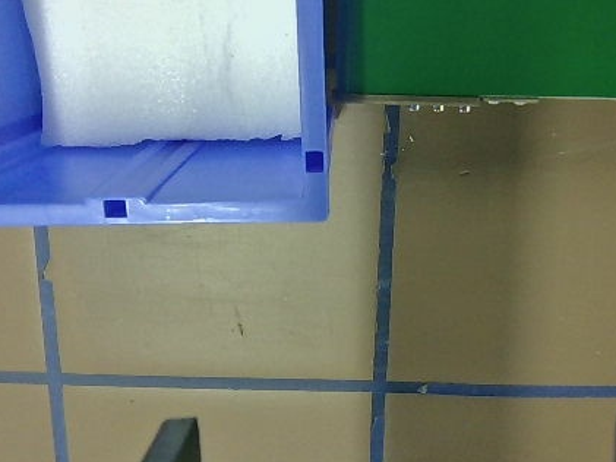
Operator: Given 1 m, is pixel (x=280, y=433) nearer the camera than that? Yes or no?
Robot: Yes
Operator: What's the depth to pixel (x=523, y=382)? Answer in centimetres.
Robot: Approx. 50.2 cm
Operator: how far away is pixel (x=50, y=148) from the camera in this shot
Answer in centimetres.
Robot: Approx. 42.1 cm
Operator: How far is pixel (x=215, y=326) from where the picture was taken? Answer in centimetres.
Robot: Approx. 50.1 cm
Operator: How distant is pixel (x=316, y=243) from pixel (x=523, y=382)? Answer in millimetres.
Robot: Approx. 187 mm
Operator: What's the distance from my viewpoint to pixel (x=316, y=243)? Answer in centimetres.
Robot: Approx. 47.6 cm
